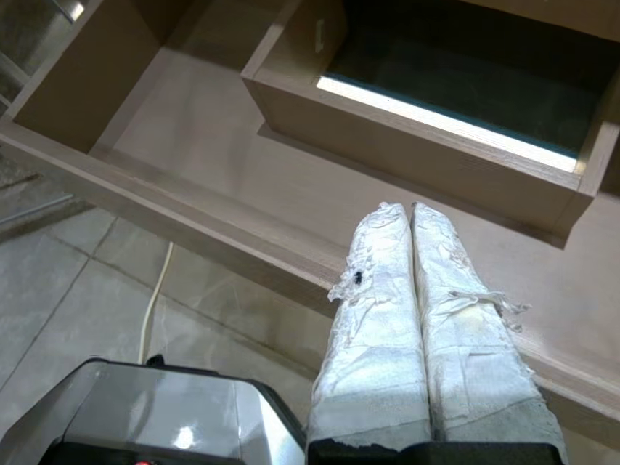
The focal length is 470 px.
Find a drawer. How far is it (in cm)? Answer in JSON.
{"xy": [480, 115], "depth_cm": 65.3}
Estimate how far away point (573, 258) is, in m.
0.554
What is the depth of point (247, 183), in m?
0.635
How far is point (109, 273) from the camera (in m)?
0.897
